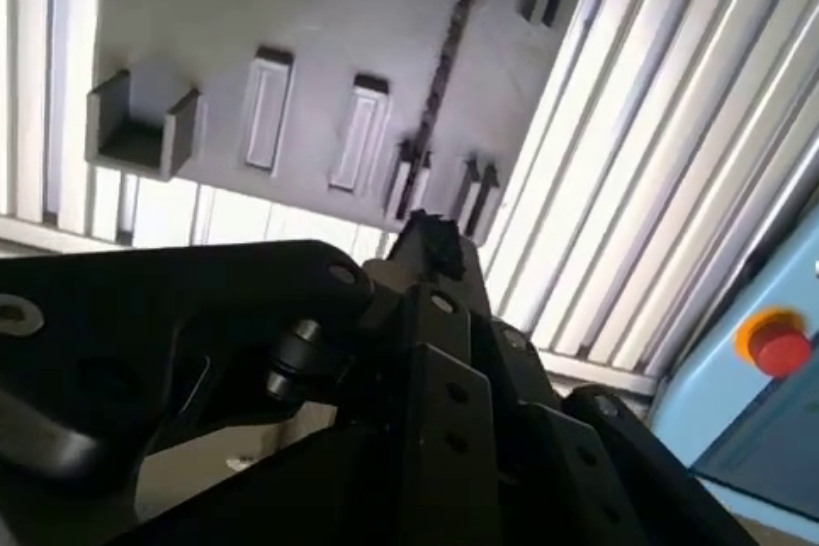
Would you say the red button is wider than 7 centimetres?
a) Yes b) No
Answer:
b
the depth at the red button?
a) 22.3 centimetres b) 35.2 centimetres
Answer:
b
